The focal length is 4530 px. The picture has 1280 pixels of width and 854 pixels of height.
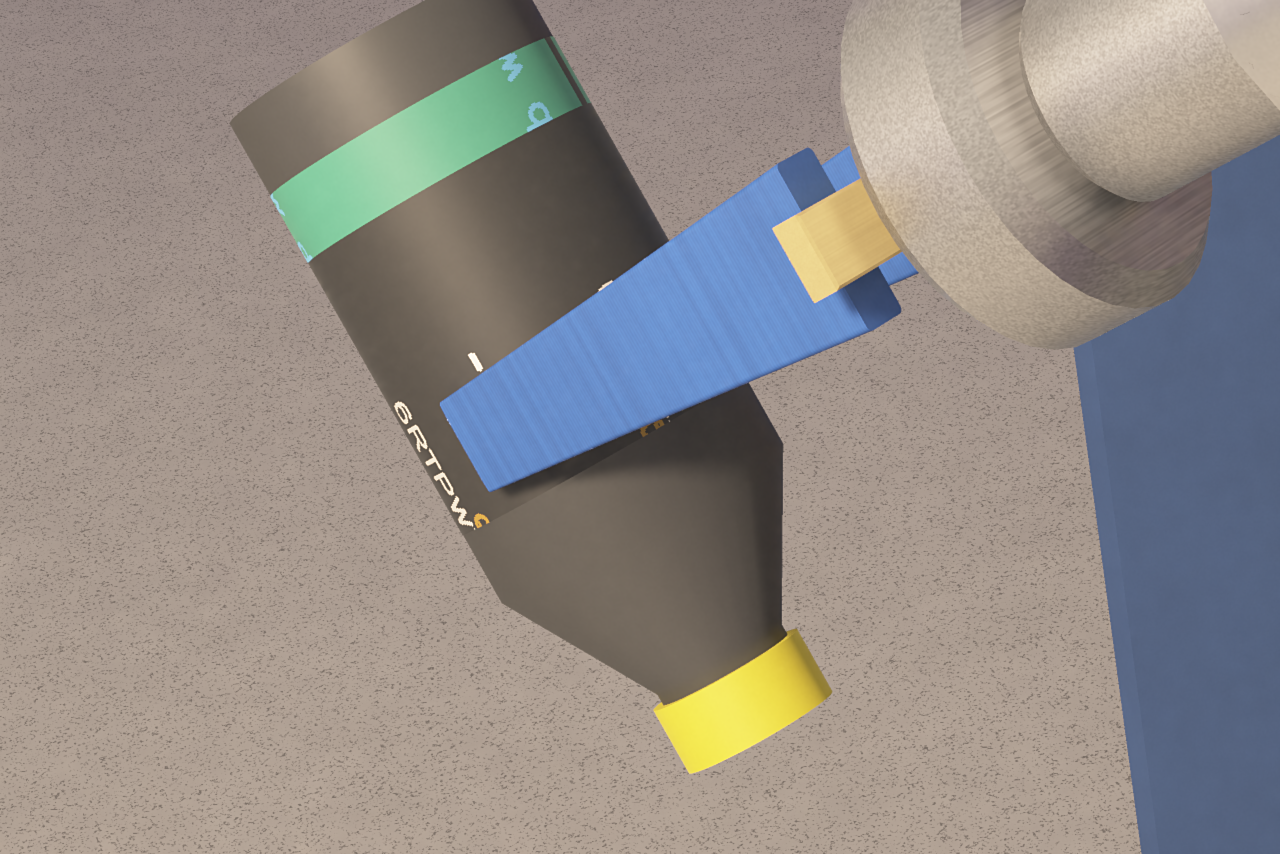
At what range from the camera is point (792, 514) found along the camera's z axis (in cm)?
298.3

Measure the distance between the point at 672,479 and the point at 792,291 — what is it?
66 mm

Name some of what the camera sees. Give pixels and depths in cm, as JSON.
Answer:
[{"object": "bottle", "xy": [470, 260], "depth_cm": 78.9}]

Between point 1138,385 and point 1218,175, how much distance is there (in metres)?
0.082

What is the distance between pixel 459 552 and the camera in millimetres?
3012

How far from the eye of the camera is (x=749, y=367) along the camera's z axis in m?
0.746

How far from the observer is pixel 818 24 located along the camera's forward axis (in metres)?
3.769

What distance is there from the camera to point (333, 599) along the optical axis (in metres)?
2.981

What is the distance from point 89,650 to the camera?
9.754ft

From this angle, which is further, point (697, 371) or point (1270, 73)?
point (697, 371)

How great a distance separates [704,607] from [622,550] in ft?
0.066

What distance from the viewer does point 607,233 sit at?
2.613 feet

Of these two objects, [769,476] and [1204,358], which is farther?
[1204,358]

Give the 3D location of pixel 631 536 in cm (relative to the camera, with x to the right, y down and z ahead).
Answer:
(-0.1, 1.9, 79.0)

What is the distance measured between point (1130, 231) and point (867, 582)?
2.153 meters

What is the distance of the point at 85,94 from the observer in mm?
3904

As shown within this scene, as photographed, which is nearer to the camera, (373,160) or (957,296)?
(957,296)

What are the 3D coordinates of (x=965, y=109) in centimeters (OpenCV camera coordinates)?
(5.2, -5.0, 71.7)
